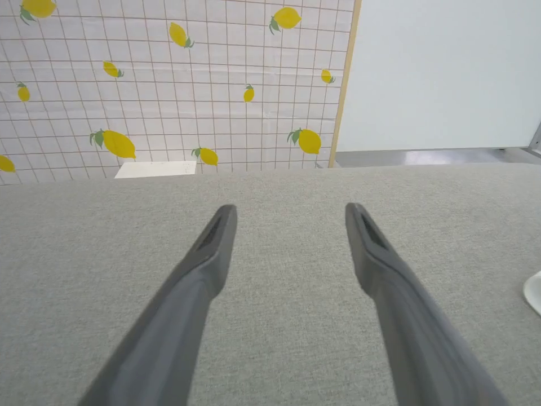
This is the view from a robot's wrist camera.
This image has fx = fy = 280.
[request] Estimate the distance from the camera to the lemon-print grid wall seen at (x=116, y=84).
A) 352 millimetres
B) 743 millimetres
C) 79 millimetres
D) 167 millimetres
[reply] B) 743 millimetres
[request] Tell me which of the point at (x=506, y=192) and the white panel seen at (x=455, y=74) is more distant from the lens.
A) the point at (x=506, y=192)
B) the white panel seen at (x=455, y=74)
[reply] B) the white panel seen at (x=455, y=74)
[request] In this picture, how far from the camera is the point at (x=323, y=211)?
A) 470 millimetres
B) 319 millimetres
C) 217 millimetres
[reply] B) 319 millimetres
